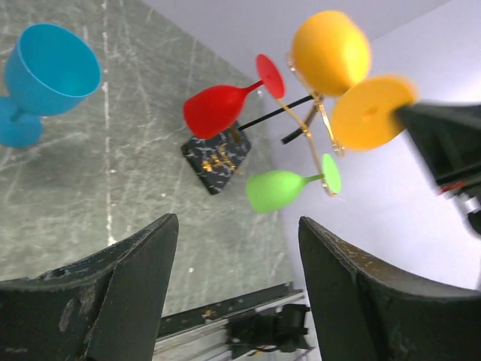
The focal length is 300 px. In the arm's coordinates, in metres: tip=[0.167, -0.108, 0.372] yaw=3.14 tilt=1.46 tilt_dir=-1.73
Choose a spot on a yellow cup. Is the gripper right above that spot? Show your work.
Yellow cup: at (329, 49)
Going straight down, the gripper lands: left of the picture
Gap right in the picture ≈ 0.101 m
Gap up in the picture ≈ 0.213 m
Picture right, in the arm's axes = (cos(yaw), sin(yaw)) = (cos(3.14), sin(3.14)) = (-1.000, 0.002)
Picture up, in the arm's axes = (-sin(yaw), cos(yaw)) = (-0.002, -1.000)
Move = gap right × picture right + gap up × picture up = 0.101 × (-1.000, 0.002) + 0.213 × (-0.002, -1.000) = (-0.101, -0.213) m
Goal = tip + move = (0.167, -0.108) + (-0.101, -0.213) = (0.066, -0.321) m
Distance to move = √((-0.101)² + (-0.213)²) = 0.236 m
Lined up (within 0.02 m)? 0.236 ≥ 0.02, so no
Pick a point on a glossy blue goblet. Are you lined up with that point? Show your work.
Glossy blue goblet: at (52, 69)
Going straight down, the gripper lands: left of the picture
Gap right in the picture ≈ -0.053 m, after correcting for the viewing angle (in raw pixels, the point is right of the landing spot)
Gap up in the picture ≈ 0.234 m
Picture right, in the arm's axes = (cos(yaw), sin(yaw)) = (cos(3.14), sin(3.14)) = (-1.000, 0.002)
Picture up, in the arm's axes = (-sin(yaw), cos(yaw)) = (-0.002, -1.000)
Move = gap right × picture right + gap up × picture up = -0.053 × (-1.000, 0.002) + 0.234 × (-0.002, -1.000) = (0.053, -0.234) m
Goal = tip + move = (0.167, -0.108) + (0.053, -0.234) = (0.220, -0.342) m
Distance to move = √(0.053² + (-0.234)²) = 0.240 m
Lined up (within 0.02 m)? 0.240 ≥ 0.02, so no
